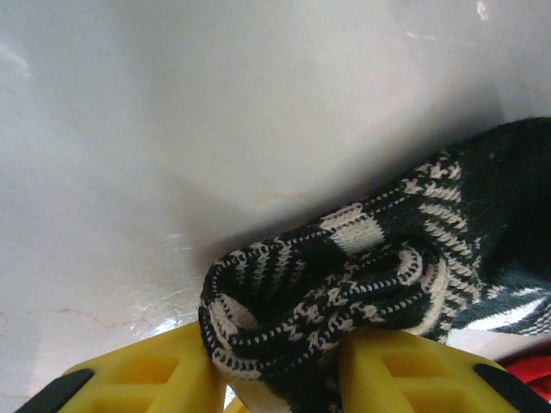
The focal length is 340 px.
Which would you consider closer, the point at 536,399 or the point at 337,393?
the point at 536,399

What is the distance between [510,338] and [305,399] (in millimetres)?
156

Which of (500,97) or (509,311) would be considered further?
(509,311)

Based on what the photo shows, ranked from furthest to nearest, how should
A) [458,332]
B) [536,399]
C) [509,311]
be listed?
[458,332], [509,311], [536,399]

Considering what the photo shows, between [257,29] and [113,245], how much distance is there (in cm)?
5.3

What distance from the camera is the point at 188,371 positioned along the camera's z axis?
0.063 meters

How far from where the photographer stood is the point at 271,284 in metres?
0.079

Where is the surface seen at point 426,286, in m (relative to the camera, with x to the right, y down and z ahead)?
(0.032, 0.017, 0.071)

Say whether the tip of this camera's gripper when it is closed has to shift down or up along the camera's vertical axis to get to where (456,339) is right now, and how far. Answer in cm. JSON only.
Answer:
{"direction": "down", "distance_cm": 2.8}

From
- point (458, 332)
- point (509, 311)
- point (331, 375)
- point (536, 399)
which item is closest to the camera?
point (536, 399)

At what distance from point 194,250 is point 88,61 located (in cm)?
4.5

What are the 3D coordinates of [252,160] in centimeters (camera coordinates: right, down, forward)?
(-0.5, -0.9, 6.6)

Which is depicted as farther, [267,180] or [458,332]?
[458,332]

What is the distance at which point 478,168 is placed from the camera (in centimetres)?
7.0

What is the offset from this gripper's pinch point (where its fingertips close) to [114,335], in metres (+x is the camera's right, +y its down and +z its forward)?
(-0.047, 0.002, 0.001)

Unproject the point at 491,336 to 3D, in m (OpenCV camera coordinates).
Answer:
(0.107, 0.065, 0.167)

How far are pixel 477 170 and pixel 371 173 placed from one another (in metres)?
0.022

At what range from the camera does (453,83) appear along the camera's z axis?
64 millimetres

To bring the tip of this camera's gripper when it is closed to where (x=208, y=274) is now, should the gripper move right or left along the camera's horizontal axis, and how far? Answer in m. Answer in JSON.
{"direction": "left", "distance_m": 0.017}

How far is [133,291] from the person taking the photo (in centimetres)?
8.4

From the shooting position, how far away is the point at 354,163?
7.2 centimetres

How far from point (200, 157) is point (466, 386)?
62mm

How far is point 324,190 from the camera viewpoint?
0.076 metres

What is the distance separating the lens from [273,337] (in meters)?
0.064

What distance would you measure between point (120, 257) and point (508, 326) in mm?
128

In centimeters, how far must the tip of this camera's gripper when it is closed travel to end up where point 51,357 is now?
6.6

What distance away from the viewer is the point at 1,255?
6.8 centimetres
